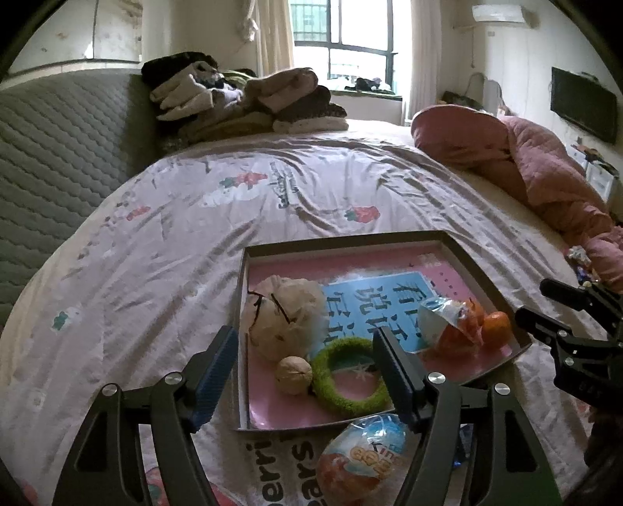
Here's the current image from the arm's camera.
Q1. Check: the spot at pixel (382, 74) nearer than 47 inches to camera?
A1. No

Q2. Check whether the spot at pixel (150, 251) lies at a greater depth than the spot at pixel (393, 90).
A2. No

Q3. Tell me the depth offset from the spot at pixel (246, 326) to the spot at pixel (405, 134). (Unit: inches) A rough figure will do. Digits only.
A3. 34

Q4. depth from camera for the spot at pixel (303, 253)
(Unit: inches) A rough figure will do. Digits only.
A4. 13

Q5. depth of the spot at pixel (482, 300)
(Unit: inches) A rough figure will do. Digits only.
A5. 10

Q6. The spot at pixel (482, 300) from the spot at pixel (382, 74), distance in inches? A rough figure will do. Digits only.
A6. 146

